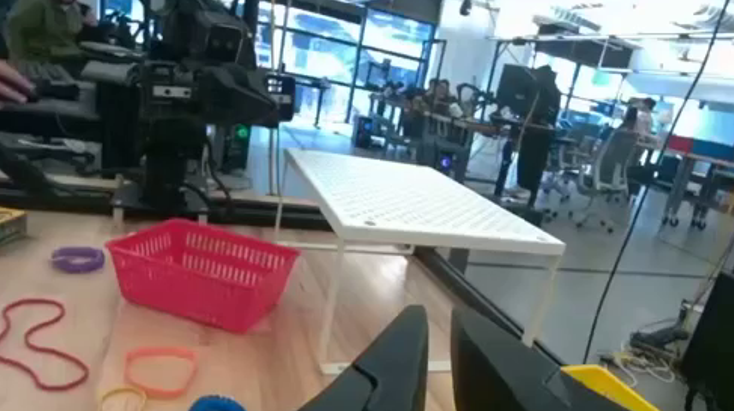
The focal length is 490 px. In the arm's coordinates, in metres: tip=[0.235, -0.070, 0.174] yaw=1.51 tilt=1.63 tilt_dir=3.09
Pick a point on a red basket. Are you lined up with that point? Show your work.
Red basket: at (201, 276)
Spot straight below the gripper: below the picture
Gap right in the picture ≈ -0.162 m
Gap up in the picture ≈ 0.309 m
Picture right, in the arm's axes = (cos(yaw), sin(yaw)) = (cos(1.51), sin(1.51)) = (0.061, 0.998)
Picture up, in the arm's axes = (-sin(yaw), cos(yaw)) = (-0.998, 0.061)
Move = gap right · picture right + gap up · picture up = -0.162 · (0.061, 0.998) + 0.309 · (-0.998, 0.061) = (-0.318, -0.143) m
New position = tip + move = (0.235, -0.070) + (-0.318, -0.143) = (-0.083, -0.213) m
Distance to move = √((-0.318)² + (-0.143)²) = 0.349 m
Lined up (within 0.02 m)? 0.349 ≥ 0.02, so no
